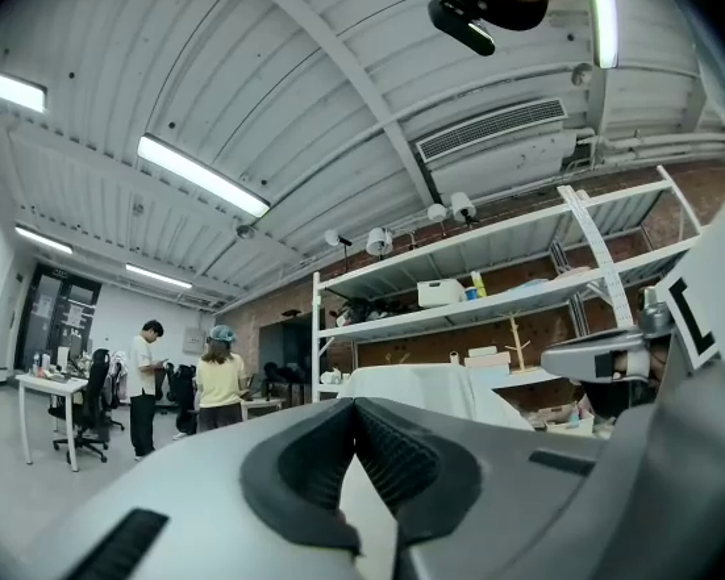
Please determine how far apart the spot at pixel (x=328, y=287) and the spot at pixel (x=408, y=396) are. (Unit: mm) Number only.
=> 1406
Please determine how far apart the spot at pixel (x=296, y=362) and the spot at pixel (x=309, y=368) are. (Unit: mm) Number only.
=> 207
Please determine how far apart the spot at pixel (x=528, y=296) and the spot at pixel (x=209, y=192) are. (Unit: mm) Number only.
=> 2814
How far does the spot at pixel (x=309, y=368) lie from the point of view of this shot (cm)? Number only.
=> 177.5
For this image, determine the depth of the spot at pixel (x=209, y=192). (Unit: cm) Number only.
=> 168.3
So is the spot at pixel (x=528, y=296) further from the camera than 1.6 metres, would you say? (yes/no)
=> no
